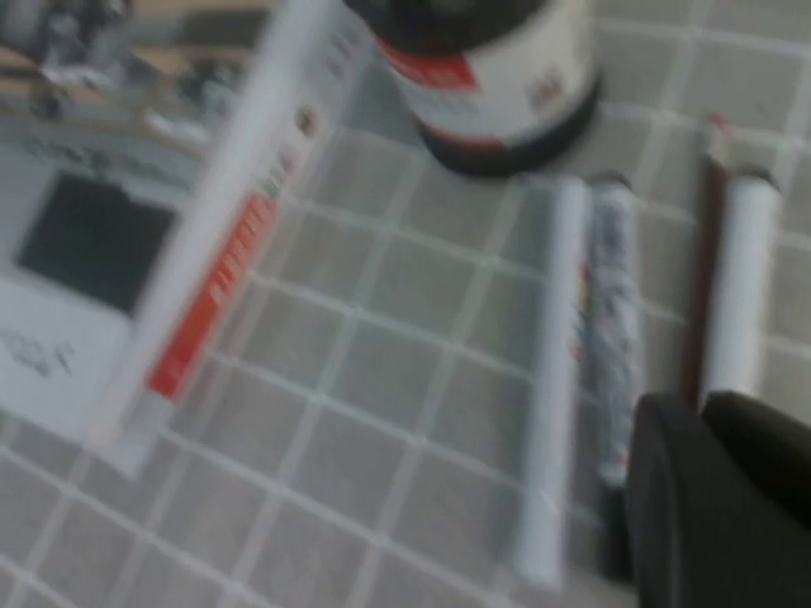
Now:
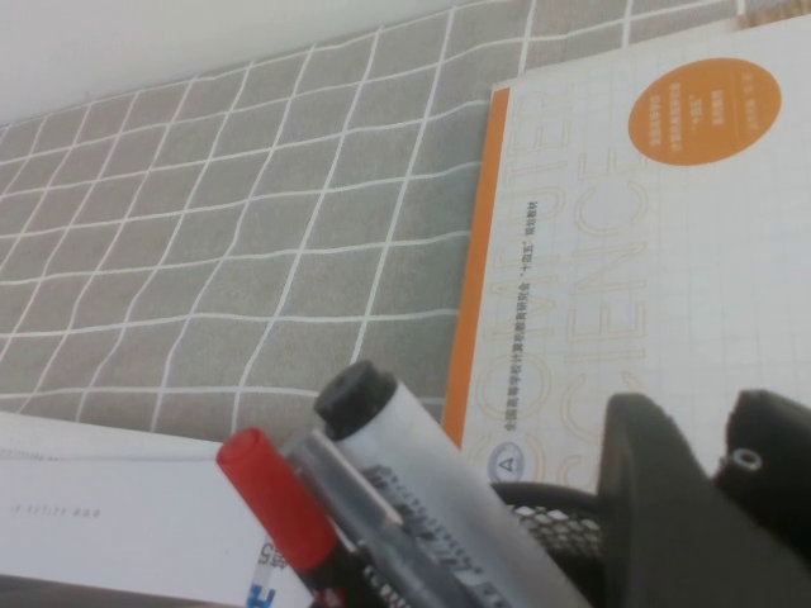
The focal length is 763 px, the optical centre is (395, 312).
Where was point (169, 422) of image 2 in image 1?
out of view
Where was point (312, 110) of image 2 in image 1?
out of view
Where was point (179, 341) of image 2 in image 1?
out of view
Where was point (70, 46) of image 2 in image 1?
out of view
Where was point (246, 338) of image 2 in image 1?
out of view
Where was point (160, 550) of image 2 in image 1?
out of view
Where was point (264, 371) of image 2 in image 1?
out of view
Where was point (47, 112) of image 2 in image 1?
out of view
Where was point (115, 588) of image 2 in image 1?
out of view
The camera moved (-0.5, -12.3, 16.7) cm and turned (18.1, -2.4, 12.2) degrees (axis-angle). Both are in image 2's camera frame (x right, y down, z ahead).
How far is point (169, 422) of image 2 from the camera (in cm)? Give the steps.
Same point in image 1: out of view, so can't triangulate
Estimated depth ~ 33.9 cm
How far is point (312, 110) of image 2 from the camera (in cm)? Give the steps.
Same point in image 1: out of view, so can't triangulate
Estimated depth ~ 43.6 cm
